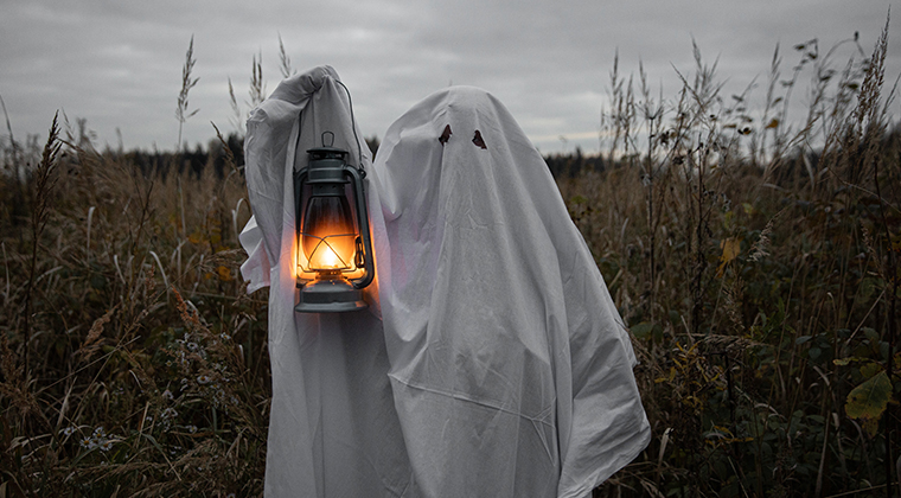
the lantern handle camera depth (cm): 97.7
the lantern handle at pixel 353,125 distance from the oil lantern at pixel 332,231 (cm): 19.2
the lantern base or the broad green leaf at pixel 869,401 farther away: broad green leaf
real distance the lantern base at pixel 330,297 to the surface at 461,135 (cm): 34.0
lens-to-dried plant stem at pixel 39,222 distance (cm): 112.4
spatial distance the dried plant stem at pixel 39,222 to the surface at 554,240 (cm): 97.6
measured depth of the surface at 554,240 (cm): 101.8
